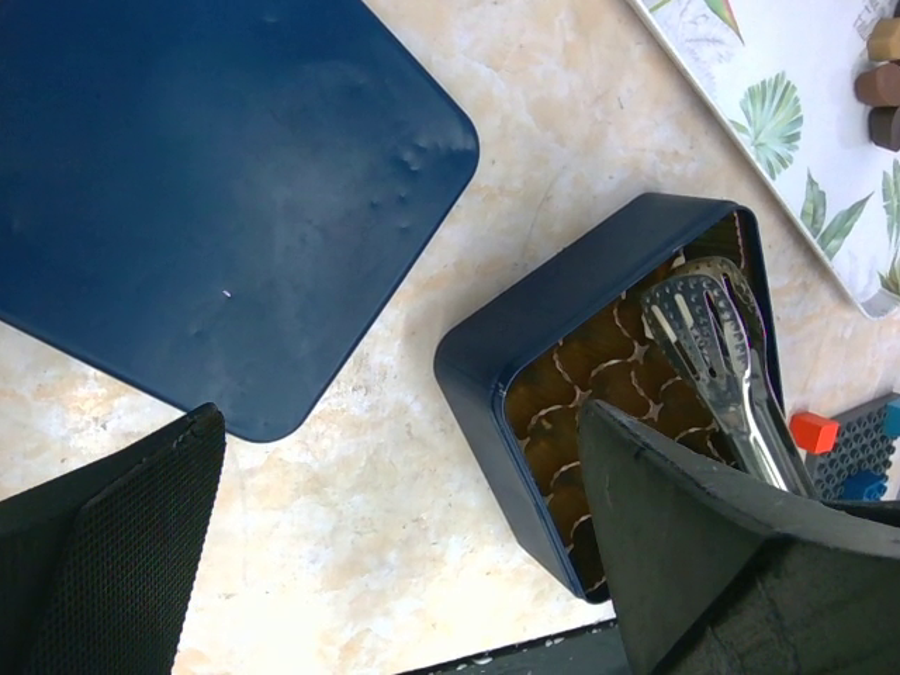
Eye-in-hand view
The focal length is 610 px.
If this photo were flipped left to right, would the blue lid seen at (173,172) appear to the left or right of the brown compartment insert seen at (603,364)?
right

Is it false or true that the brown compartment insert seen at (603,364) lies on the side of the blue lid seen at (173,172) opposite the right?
false

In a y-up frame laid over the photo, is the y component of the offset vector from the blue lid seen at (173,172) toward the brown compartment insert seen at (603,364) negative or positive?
negative

